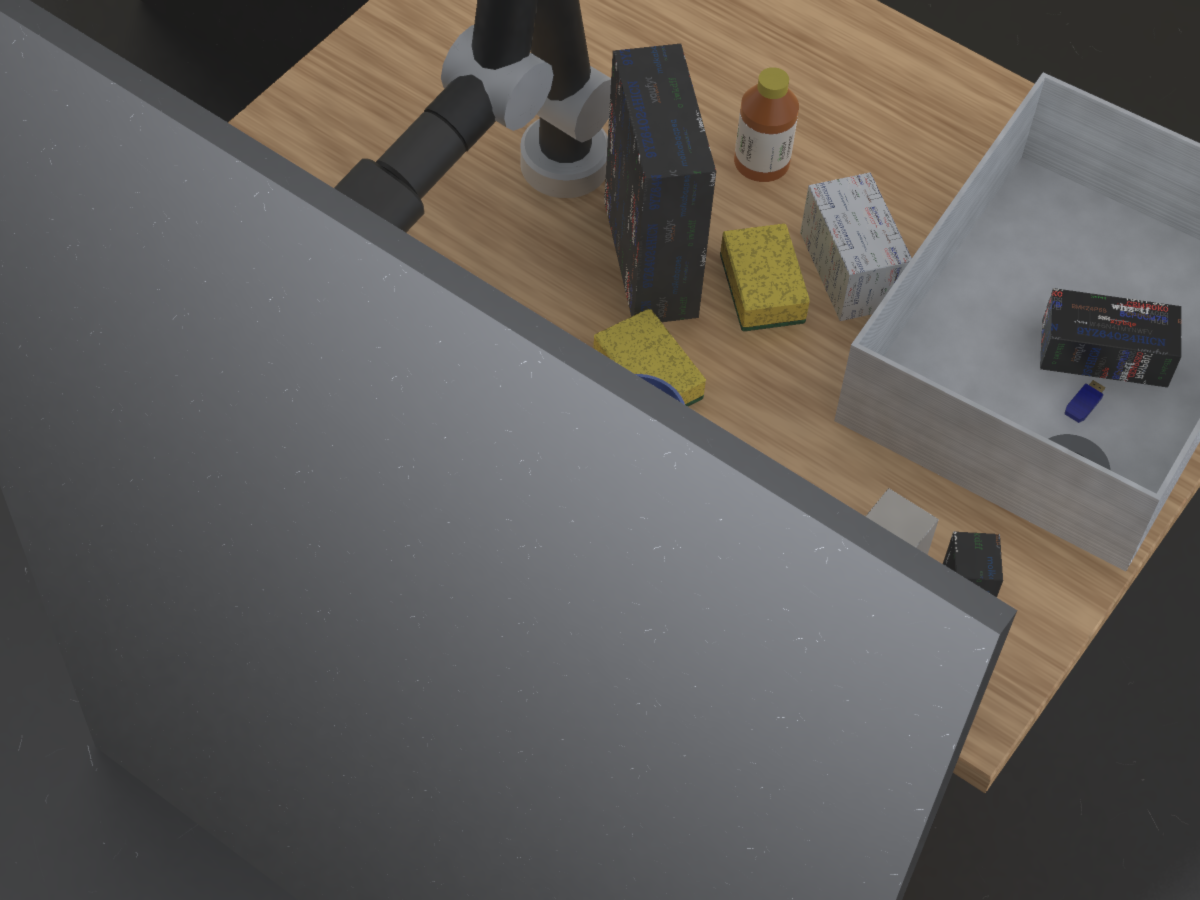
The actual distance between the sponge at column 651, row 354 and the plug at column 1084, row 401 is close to 0.41 m.
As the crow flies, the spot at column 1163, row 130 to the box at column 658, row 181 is 0.53 m.
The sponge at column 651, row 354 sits 2.01 m from the camera.
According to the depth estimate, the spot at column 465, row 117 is 1.89 m from the camera.
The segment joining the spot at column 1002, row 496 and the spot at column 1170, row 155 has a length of 0.40 m.
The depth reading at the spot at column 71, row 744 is 2.73 m.
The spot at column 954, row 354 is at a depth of 2.06 m.
